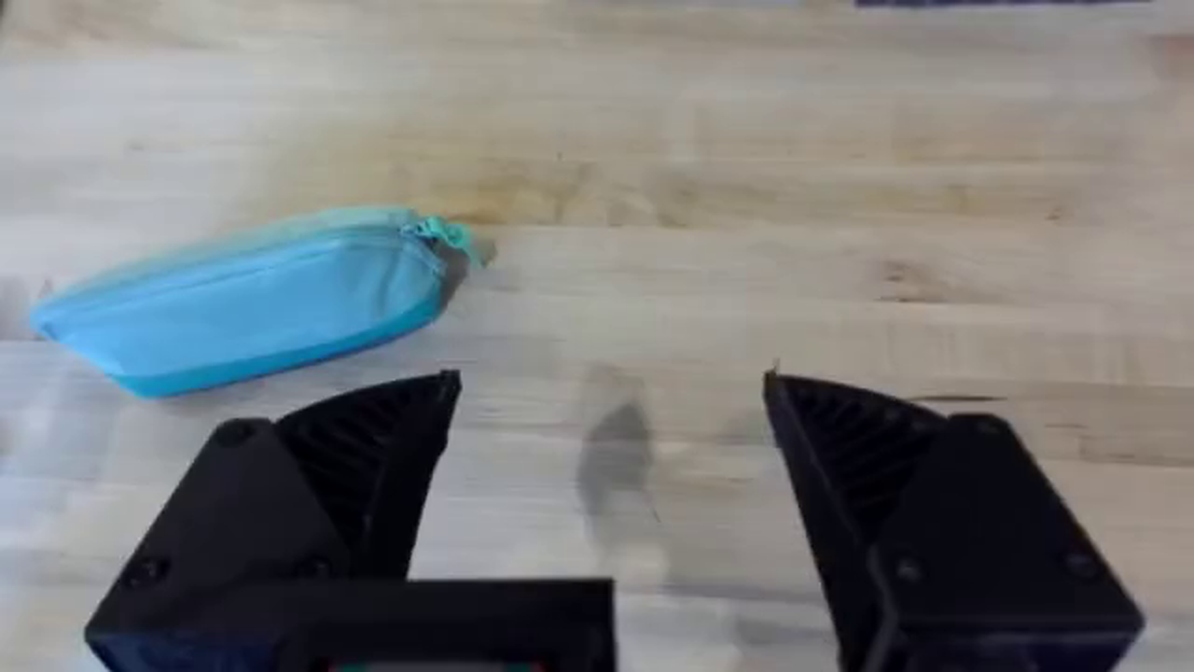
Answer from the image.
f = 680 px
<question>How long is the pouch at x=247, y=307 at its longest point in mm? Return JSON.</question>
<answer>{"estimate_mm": 238}</answer>
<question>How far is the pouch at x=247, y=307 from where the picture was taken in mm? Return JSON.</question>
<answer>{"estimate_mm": 382}</answer>
